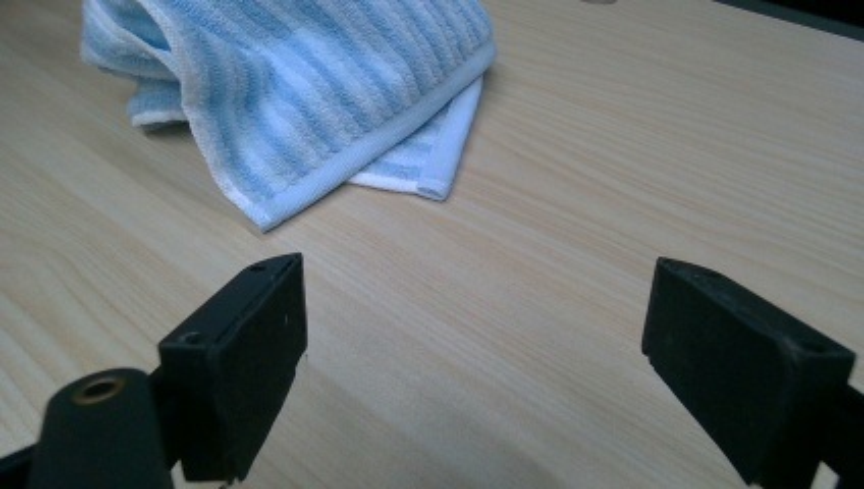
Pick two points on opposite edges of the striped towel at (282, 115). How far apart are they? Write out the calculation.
True size ~ 15.9 cm
Edge pixels: (129, 115), (471, 115)
Apparent size = 471 - 129 = 342 px
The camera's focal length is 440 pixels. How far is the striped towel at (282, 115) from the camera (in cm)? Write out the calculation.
Distance = focal length * true size / apparent size = 440 * 15.9 / 342 = 20.5 cm
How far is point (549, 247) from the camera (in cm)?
18.2
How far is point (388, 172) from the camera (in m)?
0.200
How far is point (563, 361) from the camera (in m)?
0.147
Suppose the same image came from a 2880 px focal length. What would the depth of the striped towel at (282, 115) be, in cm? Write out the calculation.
Distance = focal length * true size / apparent size = 2880 * 15.9 / 342 = 133.9 cm
